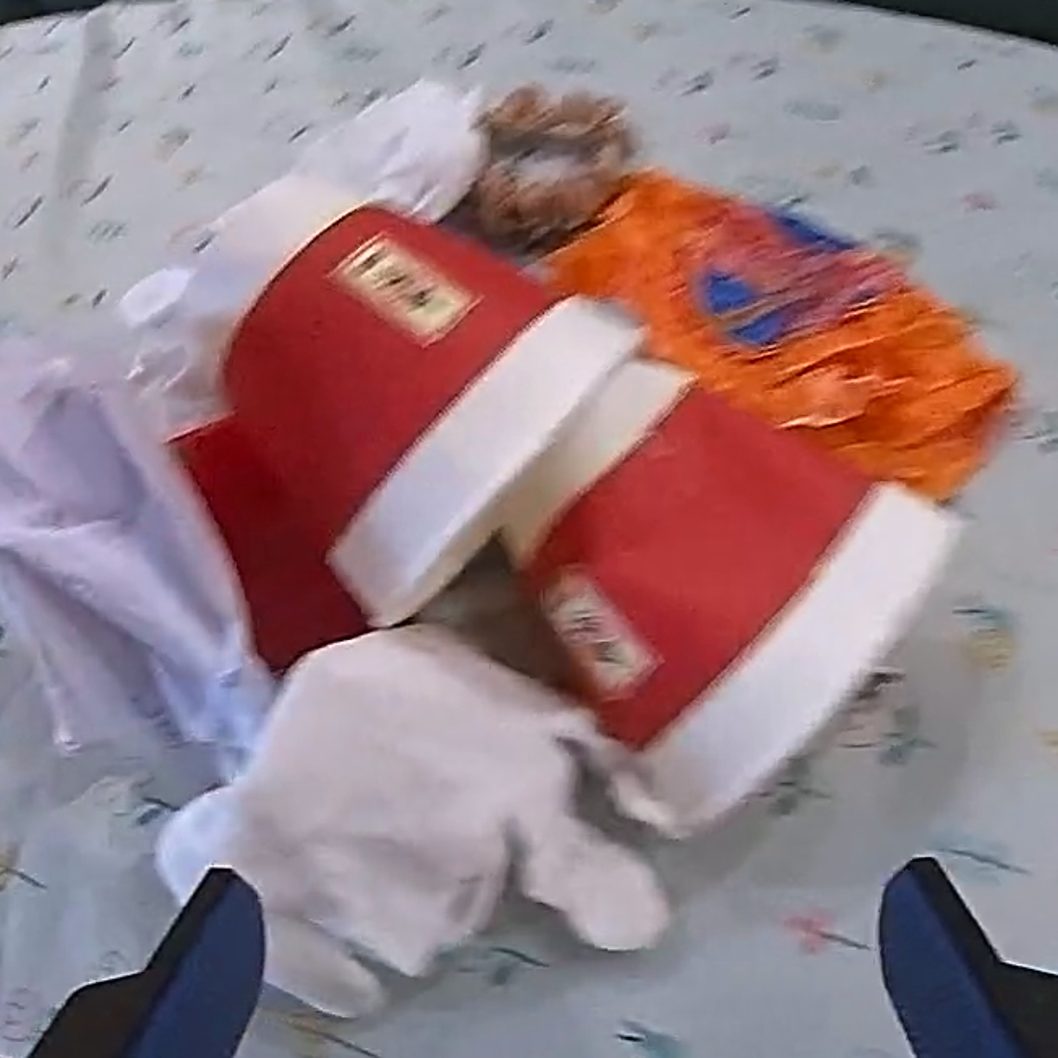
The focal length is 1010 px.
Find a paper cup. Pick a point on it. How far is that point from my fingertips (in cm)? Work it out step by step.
Where the fingertips would meet: pixel (582, 905), depth: about 12.9 cm
Paper cup: pixel (716, 572), depth: about 20.7 cm
Ahead = object depth - fingertip depth = 20.7 - 12.9 = 7.8 cm
Right of the fingertips: about 2.8 cm
Down from the fingertips: about -4.8 cm
Distance = sqrt(ahead^2 + right^2 + down^2) = sqrt(7.8^2 + 2.8^2 + (-4.8)^2) = 9.6 cm
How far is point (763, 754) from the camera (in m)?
0.201
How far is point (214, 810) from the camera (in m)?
0.186
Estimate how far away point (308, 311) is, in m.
0.198
